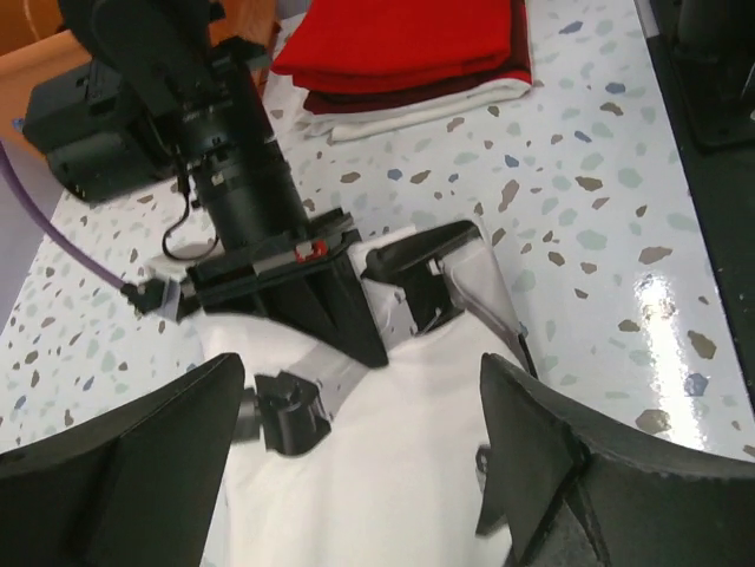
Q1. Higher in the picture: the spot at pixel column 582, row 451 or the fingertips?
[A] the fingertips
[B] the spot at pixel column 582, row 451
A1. A

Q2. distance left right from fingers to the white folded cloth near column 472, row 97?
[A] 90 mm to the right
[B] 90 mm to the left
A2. A

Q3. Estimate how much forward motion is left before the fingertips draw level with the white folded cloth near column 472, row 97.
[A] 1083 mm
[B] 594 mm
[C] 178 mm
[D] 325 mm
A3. D

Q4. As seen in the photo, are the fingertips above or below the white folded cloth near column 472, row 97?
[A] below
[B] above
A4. A

